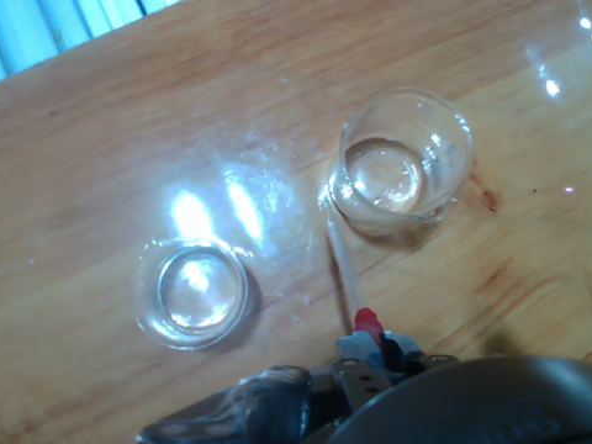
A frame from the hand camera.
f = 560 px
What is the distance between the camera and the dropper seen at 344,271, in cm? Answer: 42.8 cm
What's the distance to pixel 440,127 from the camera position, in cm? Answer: 38.0 cm
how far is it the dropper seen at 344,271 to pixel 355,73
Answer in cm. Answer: 15.7 cm
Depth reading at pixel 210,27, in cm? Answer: 44.4 cm
